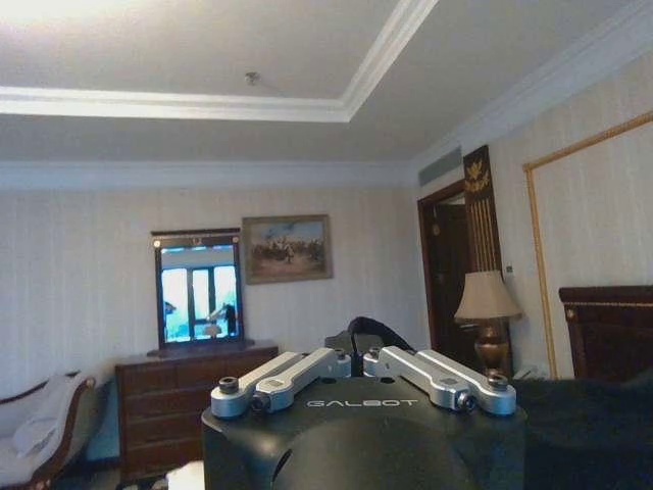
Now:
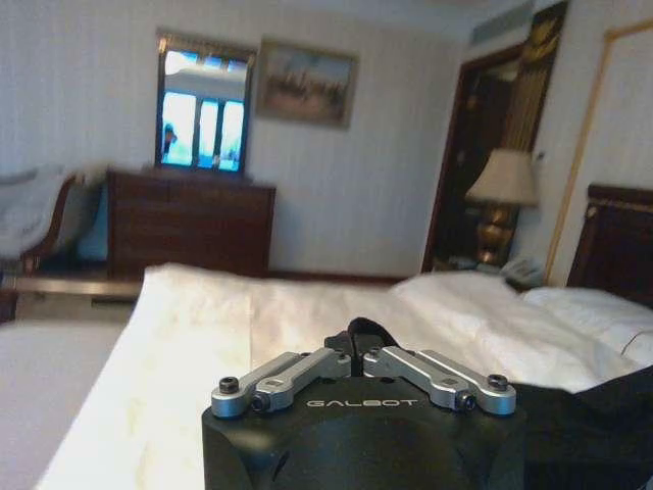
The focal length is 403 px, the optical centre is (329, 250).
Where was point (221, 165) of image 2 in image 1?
[221, 333]
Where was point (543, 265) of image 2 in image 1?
[548, 371]
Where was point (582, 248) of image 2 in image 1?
[575, 349]
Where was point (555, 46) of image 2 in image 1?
[489, 179]
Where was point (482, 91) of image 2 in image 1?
[441, 219]
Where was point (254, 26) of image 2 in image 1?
[234, 210]
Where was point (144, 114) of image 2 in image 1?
[145, 305]
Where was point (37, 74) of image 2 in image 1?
[47, 290]
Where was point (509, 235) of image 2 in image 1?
[507, 348]
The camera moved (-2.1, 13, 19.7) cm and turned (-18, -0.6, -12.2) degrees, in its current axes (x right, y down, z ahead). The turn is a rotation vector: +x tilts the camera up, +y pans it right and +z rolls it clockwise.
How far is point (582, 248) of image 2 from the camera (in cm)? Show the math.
In image 1: (575, 349)
Lens distortion: small
Without the rotation = (575, 349) rotated by (18, 0.6, 12.2) degrees = (557, 270)
Disparity in x = 557 - 582 = -25 px
Pixels from centre = 557 - 329 = 228 px
Depth = (focal length · move right - pixels from centre · move ahead) / disparity = (403 · (-2.1) - 228 · 19.7) / (-25) = (-846.3 - 4491.6) / (-25) = -5337.9 / (-25) = 213.5 cm
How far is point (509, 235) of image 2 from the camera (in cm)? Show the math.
In image 1: (507, 348)
Lens distortion: small
Without the rotation = (507, 348) rotated by (18, 0.6, 12.2) degrees = (494, 255)
Disparity in y = 255 - 235 = 20 px
Pixels from centre = 255 - 250 = 5 px
Depth = (focal length · move down - pixels from centre · move ahead) / disparity = (403 · 13 - 5 · 19.7) / 20 = (5239 - 98.5) / 20 = 5140.5 / 20 = 257.0 cm
